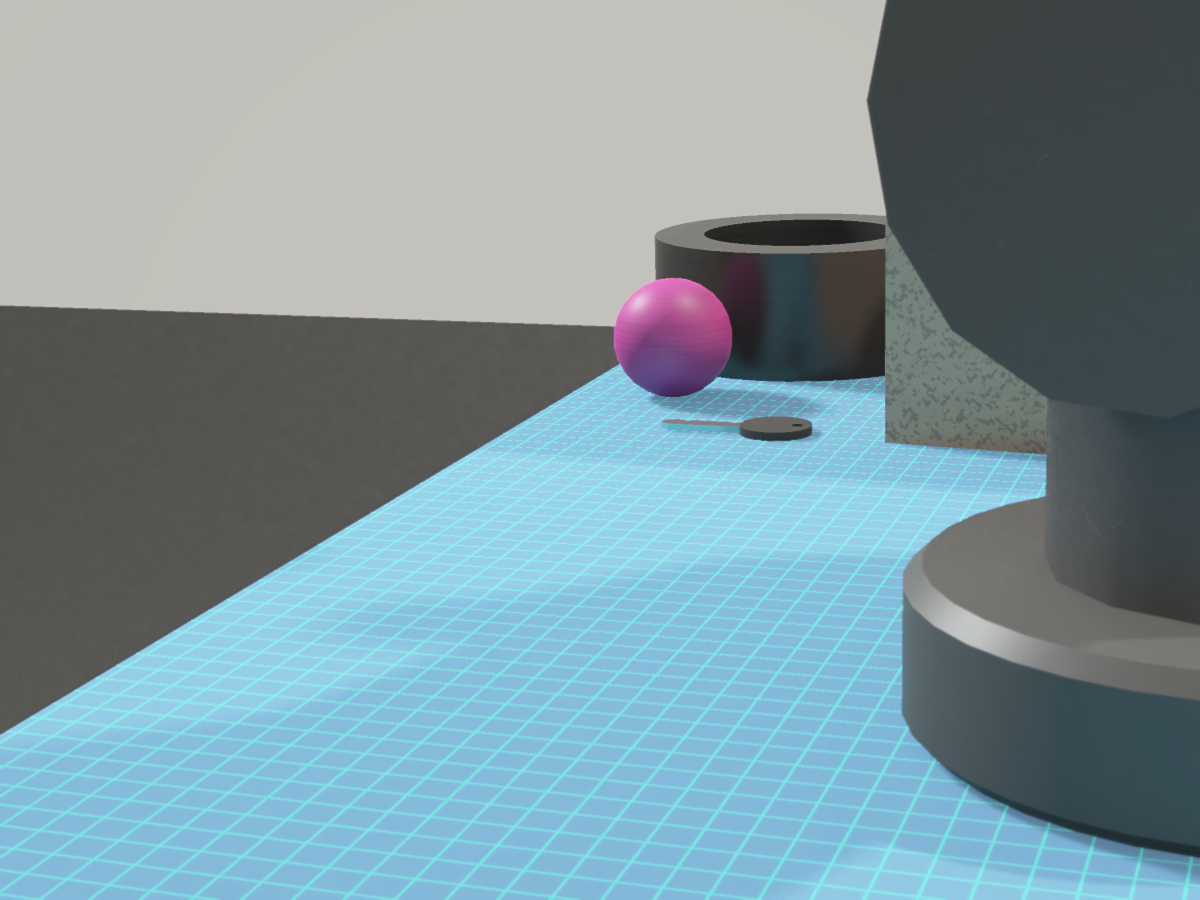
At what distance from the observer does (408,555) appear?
1.882ft

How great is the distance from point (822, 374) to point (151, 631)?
2.58 meters

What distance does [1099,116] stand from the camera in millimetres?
364

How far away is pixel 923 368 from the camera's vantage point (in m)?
0.67

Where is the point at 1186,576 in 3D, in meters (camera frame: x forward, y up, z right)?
(0.389, -0.023, 0.108)

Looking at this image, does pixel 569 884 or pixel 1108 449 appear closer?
pixel 569 884

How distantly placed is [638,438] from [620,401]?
2.32 inches

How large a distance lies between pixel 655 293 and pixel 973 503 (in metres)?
0.18

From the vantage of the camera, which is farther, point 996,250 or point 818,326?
point 818,326

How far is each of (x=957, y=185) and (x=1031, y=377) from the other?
1.49 inches

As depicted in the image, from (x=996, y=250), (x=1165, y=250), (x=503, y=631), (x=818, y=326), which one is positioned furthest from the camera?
(x=818, y=326)

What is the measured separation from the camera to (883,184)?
15.67 inches

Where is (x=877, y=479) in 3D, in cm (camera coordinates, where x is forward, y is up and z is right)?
(63.9, -0.9, 8.4)

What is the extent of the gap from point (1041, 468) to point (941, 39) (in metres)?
0.28

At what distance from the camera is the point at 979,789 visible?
40.2 centimetres

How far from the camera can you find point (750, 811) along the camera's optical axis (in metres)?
0.40

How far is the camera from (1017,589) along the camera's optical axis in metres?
0.41

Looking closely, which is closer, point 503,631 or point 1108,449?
point 1108,449

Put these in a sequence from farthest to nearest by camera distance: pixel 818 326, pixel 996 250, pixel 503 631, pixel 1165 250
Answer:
pixel 818 326
pixel 503 631
pixel 996 250
pixel 1165 250

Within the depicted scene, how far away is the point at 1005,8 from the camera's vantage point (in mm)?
373

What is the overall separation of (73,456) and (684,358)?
12.485 ft

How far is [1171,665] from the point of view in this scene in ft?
1.21

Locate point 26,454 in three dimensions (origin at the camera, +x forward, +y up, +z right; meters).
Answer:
(4.405, -0.009, -1.200)
